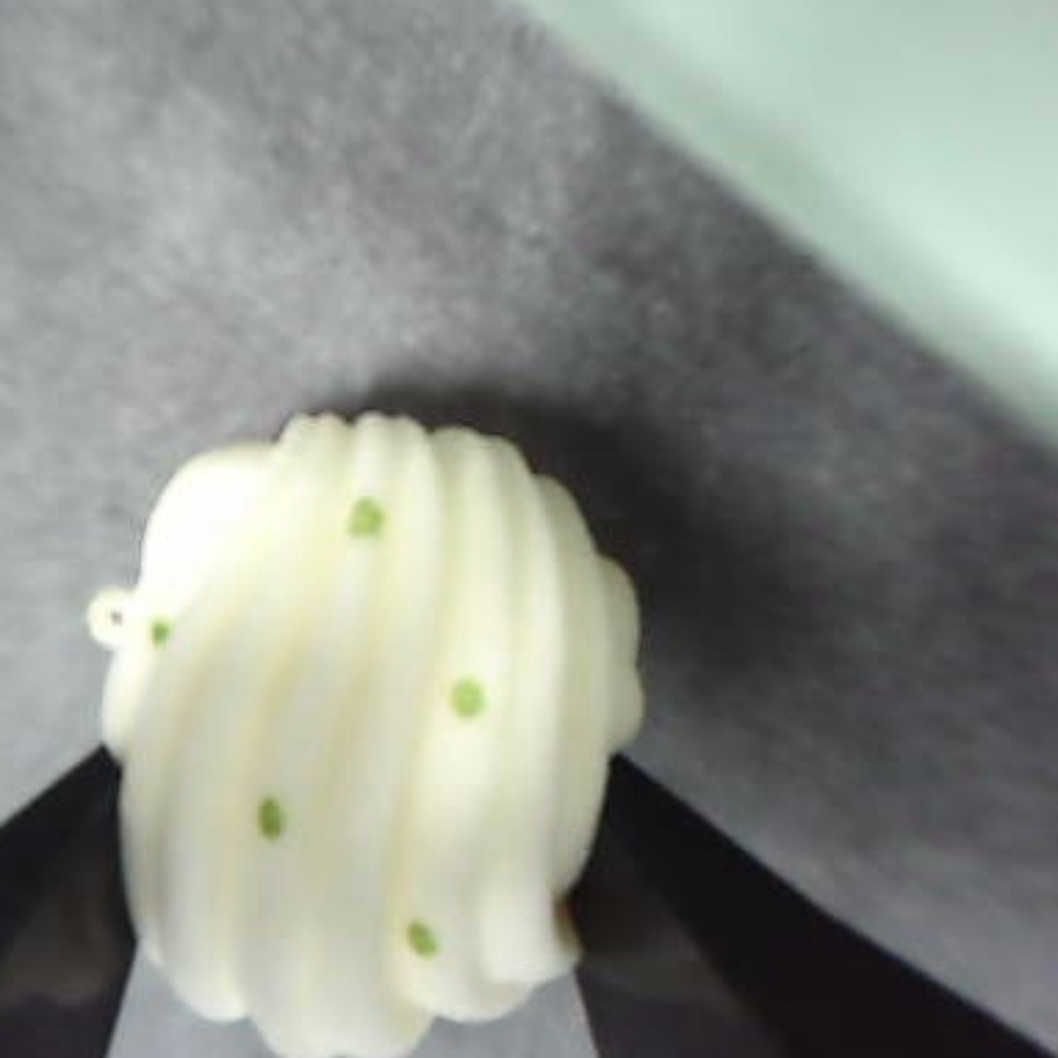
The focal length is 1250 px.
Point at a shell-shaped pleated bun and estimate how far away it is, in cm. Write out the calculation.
Pixel: (366, 749)
Opposite edges: (339, 417), (415, 1044)
Apparent size = √((415 - 339)² + (1044 - 417)²) = 632 px
True size ≈ 5.1 cm
Distance = focal length × true size / apparent size = 1250 × 5.1 / 632 = 10.1 cm
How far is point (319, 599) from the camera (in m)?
0.099
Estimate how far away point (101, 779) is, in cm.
10.8
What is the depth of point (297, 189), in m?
0.124
